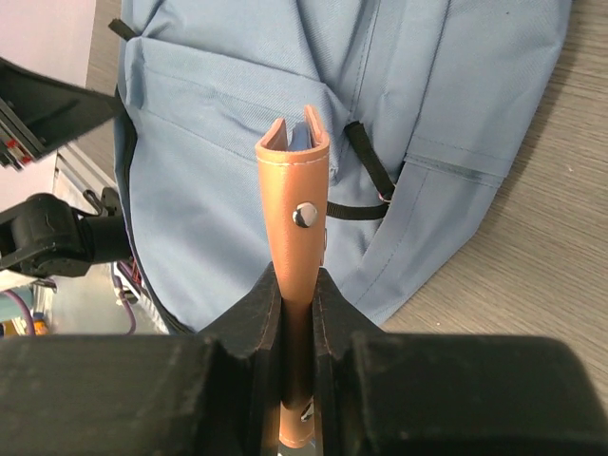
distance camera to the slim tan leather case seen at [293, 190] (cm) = 9
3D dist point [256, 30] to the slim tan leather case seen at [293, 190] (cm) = 17
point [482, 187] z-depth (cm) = 20
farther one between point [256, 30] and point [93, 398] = point [256, 30]
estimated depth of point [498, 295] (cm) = 23
